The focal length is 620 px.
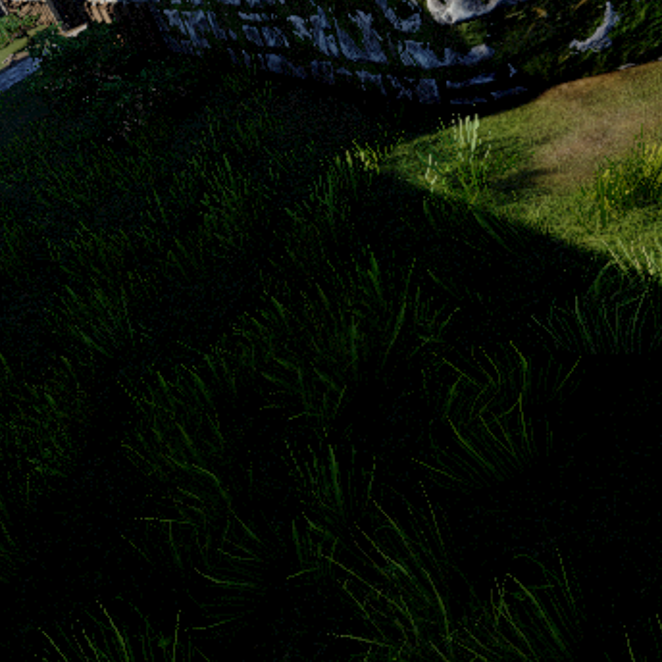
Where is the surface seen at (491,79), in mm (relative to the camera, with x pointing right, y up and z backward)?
(1540, 2522, -6243)

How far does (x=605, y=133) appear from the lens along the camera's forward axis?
5.41 meters

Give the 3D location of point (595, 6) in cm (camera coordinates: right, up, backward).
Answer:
(228, 290, -566)

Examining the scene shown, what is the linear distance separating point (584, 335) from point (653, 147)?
1.72m

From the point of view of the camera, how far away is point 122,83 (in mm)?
9202

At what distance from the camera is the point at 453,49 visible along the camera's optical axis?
20.1ft

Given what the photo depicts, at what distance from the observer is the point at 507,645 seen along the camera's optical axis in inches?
113

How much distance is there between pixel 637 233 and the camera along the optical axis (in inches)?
177

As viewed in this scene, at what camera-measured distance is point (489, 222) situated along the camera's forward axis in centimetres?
505

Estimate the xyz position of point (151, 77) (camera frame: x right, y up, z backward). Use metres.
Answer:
(-2.84, 4.00, -8.99)

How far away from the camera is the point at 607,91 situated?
19.2 feet

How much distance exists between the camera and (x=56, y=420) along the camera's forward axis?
15.9ft

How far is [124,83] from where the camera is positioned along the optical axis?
9.19 m
